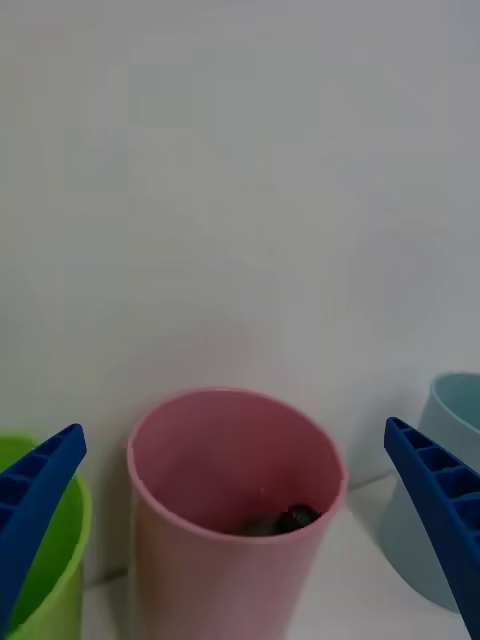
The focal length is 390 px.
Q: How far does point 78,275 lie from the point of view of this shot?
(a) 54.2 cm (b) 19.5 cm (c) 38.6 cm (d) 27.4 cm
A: d
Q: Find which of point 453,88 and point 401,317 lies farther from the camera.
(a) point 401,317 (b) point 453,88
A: a
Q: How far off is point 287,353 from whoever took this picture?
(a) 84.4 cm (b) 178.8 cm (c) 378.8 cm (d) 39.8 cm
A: d
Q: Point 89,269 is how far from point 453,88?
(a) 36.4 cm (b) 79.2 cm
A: a
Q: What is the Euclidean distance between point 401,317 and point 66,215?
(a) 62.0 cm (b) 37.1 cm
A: b
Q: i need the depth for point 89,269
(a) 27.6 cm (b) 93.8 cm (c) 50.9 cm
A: a
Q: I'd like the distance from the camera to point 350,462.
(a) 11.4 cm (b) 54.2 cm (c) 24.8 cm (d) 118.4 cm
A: b
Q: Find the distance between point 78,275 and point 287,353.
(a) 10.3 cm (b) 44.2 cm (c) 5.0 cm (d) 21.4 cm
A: d
